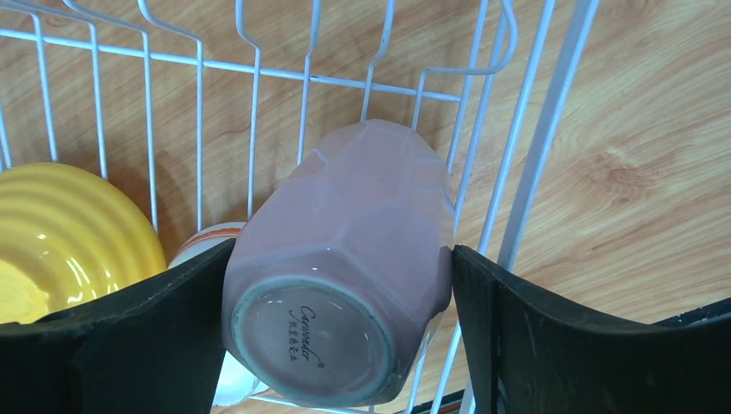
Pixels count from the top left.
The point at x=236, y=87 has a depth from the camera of 22.6 cm.
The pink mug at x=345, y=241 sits 10.5 cm from the camera.
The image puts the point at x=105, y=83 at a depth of 23.1 cm.
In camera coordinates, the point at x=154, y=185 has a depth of 24.5 cm.
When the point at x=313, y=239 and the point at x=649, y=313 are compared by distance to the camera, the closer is the point at x=313, y=239.
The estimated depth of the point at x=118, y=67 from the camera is 22.7 cm.
